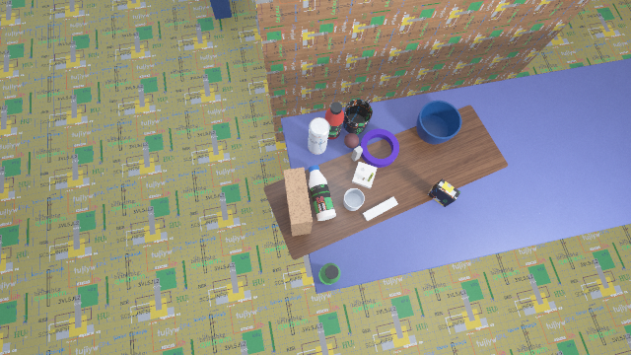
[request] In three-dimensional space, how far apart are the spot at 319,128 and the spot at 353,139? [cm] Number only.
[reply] 13.5
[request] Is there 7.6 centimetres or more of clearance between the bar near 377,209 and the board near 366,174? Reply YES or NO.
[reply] NO
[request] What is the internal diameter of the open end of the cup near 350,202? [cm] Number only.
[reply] 5.1
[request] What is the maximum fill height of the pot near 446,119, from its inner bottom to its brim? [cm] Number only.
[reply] 6.1
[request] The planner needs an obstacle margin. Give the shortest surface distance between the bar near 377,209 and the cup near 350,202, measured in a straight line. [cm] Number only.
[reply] 1.7
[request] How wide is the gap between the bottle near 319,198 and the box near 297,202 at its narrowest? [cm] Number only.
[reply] 1.4
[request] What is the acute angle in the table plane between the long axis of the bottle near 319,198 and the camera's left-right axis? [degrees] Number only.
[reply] 76
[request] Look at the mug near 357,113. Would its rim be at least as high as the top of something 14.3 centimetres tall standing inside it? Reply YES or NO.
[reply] NO
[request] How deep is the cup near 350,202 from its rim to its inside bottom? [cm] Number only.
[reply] 3.6
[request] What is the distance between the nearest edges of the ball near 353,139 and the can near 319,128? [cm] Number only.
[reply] 5.0
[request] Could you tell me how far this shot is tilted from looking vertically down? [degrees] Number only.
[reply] 18
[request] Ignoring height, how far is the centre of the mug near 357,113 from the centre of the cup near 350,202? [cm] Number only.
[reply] 23.7
